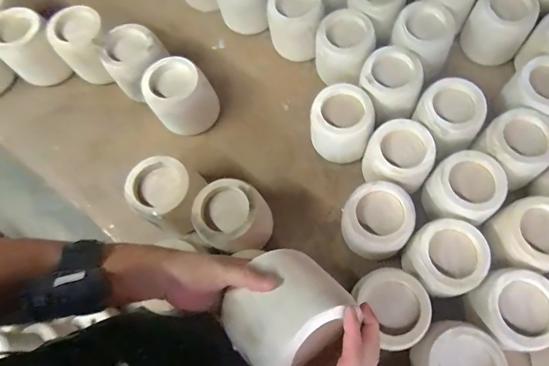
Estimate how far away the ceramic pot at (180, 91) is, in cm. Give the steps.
Edges: (154, 62), (207, 130)
Real size ≈ 19.5 cm
Apparent size = √((207 − 154)² + (130 − 62)²) = 86 px
Focal length ≈ 350 px
Depth = focal length × real size ÷ apparent size = 350 × 19.5 ÷ 86 = 79.4 cm
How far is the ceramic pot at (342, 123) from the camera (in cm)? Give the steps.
Edges: (342, 83), (342, 163)
Real size ≈ 17.5 cm
Apparent size = 163 − 83 = 80 px
Depth = focal length × real size ÷ apparent size = 350 × 17.5 ÷ 80 = 76.6 cm
